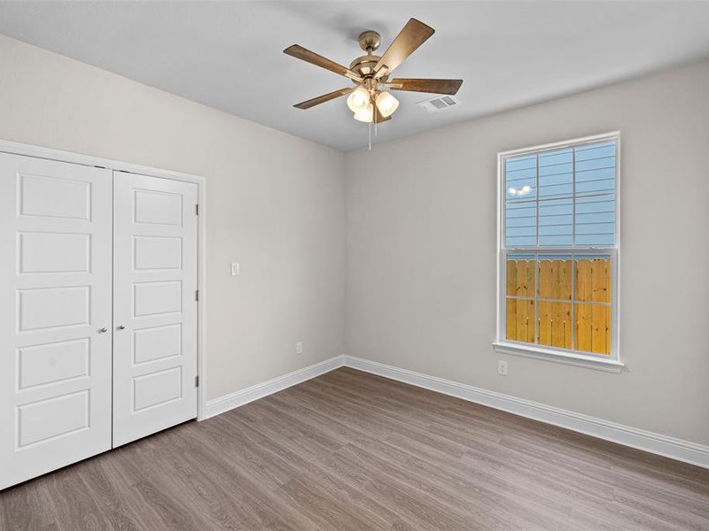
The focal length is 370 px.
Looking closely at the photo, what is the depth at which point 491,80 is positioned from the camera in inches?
108

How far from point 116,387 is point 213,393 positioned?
812 millimetres

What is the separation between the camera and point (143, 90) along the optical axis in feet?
9.28

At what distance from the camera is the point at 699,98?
97.4 inches

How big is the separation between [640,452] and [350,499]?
2.16 meters

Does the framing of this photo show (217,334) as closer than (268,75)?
No

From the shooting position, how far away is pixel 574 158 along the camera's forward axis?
3032 millimetres

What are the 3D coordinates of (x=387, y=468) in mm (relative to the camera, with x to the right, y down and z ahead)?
(226, 1383, 2490)

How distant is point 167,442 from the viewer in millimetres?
2816

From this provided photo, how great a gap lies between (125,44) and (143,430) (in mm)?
2743

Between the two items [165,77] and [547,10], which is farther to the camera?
[165,77]

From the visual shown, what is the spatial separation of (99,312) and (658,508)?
3733mm

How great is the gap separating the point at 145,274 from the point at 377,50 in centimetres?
234

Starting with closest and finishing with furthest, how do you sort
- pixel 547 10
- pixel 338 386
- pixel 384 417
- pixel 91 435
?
pixel 547 10
pixel 91 435
pixel 384 417
pixel 338 386

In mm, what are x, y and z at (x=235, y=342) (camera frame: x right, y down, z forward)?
(-1136, 731, 3489)

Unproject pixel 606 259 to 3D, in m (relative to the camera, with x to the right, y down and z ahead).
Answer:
(2.00, -0.05, 2.91)

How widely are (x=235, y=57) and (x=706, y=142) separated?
10.5 ft

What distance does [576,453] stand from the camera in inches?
105

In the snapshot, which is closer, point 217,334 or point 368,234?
point 217,334

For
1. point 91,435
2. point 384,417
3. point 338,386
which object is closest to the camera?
point 91,435

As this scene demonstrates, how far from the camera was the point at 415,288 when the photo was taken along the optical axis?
4044 mm

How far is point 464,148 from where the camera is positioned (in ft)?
11.9

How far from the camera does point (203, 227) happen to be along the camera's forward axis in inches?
126
